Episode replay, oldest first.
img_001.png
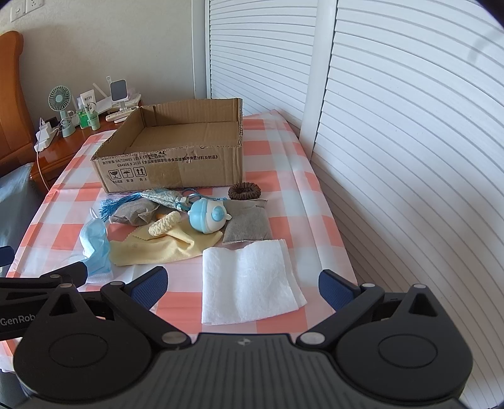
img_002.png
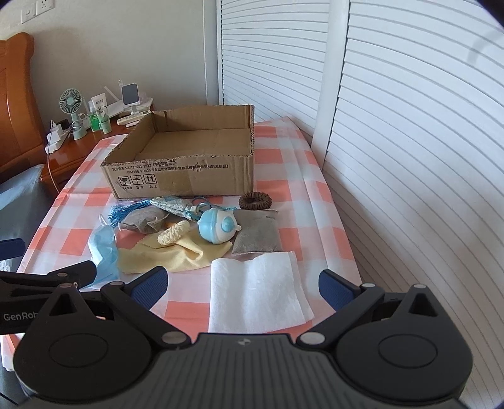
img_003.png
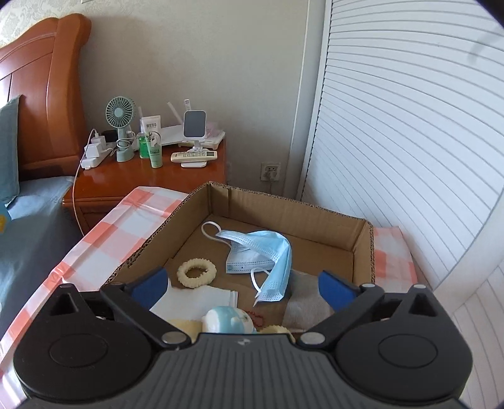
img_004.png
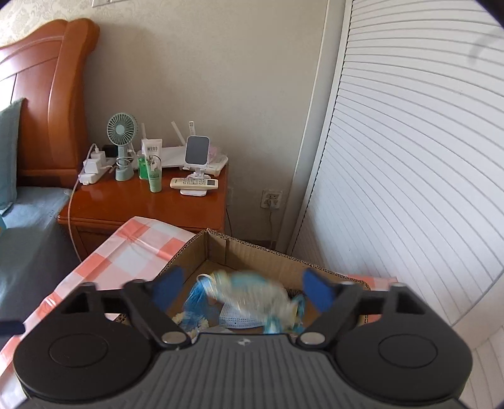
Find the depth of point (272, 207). Around 103.5 cm.
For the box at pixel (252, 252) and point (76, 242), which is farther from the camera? Point (76, 242).
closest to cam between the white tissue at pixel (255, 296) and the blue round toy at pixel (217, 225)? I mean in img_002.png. The white tissue.
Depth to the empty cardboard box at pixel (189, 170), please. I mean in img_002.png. Around 34.4 cm.
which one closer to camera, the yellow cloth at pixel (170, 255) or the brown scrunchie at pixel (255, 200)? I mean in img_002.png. The yellow cloth.
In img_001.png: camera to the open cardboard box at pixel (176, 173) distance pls Around 35.6 cm.
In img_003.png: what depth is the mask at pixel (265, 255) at Around 28.7 cm.
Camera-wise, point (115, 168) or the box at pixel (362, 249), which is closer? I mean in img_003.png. The box at pixel (362, 249).
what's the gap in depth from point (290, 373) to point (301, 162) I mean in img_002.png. Around 41.3 cm.
